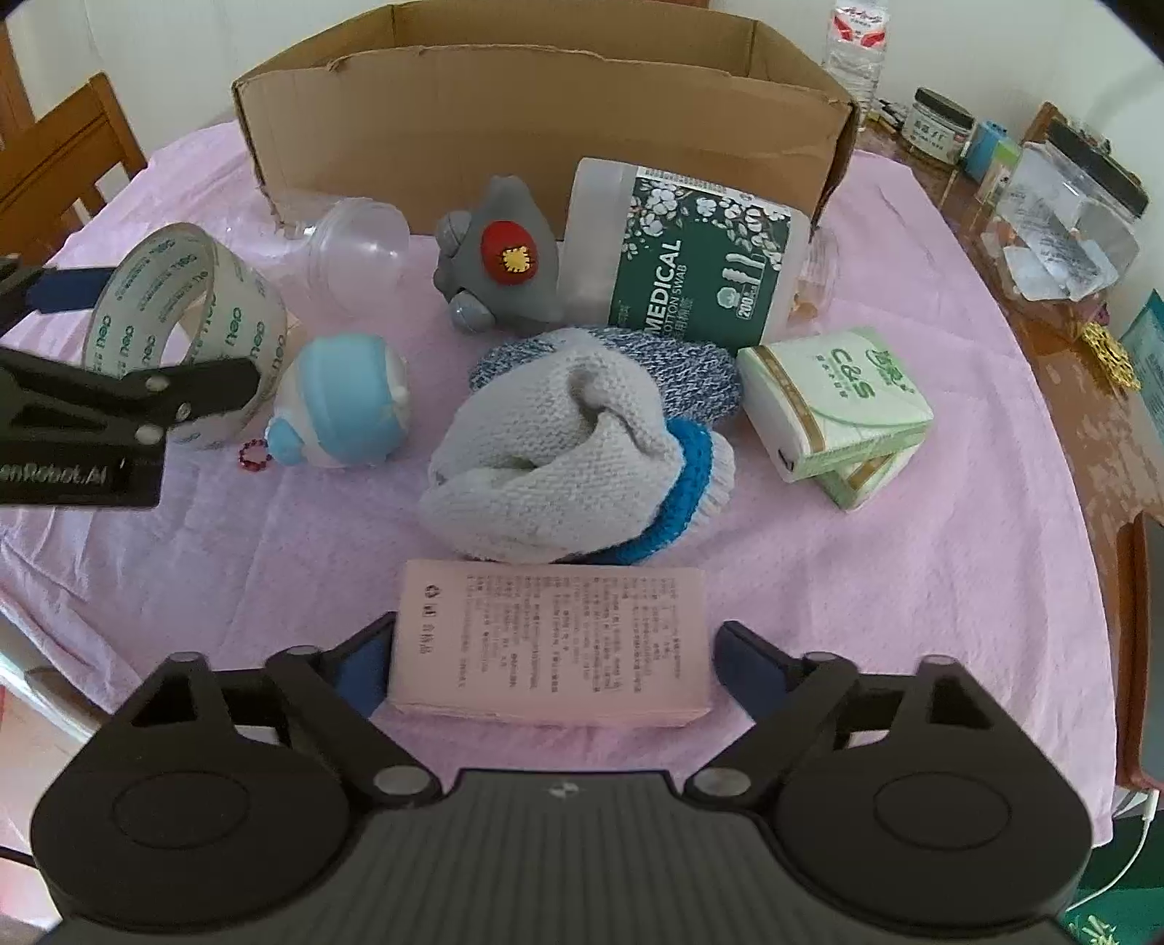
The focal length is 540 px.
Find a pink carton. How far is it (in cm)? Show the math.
Location: (553, 640)
Edges: (549, 725), (554, 566)
Span in pixels = sqrt((554 - 549)**2 + (725 - 566)**2) = 159 px
Actual span ~ 3.7 cm
Distance from the camera = focal length * actual span / span in pixels = 540 * 3.7 / 159 = 12.6 cm
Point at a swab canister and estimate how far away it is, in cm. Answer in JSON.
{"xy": [692, 255], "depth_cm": 16.5}
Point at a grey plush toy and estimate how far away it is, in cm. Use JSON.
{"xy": [503, 262], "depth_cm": 15.2}
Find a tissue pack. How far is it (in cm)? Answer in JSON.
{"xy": [837, 408], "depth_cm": 15.5}
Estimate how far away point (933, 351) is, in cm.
22.8
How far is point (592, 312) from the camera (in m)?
0.182
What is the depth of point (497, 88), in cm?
17.5
